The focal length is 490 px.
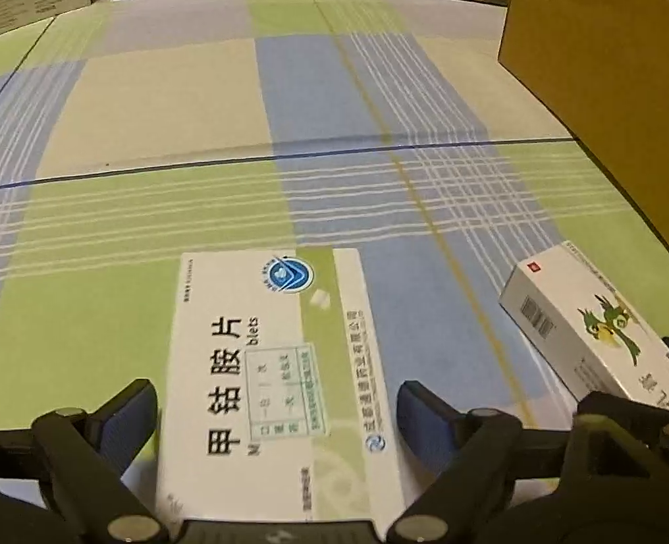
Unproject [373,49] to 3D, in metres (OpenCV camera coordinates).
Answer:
(0.037, -0.189, 0.388)

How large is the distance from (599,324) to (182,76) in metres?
0.318

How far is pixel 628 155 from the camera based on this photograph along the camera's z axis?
275mm

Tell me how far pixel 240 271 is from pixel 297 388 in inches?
2.09

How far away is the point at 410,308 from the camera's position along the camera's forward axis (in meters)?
0.211

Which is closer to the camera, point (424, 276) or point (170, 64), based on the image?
point (424, 276)

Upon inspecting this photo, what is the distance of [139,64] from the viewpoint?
34.8 centimetres

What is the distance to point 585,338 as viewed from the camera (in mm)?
174

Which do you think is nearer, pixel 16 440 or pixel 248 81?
pixel 16 440

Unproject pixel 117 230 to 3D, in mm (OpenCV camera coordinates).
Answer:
(-108, -21, 228)

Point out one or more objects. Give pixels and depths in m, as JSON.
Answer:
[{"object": "tablet box", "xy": [278, 377], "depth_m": 0.141}, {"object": "checked table", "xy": [157, 114], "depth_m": 0.300}]

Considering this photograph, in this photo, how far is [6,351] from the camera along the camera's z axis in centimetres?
17.4

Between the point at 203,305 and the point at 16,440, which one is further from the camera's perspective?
the point at 203,305

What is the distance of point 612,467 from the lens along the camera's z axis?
0.270ft

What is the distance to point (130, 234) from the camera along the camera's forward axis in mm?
227

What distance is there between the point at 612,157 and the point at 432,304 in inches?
7.45

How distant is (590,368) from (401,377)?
0.077m

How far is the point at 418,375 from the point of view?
189mm
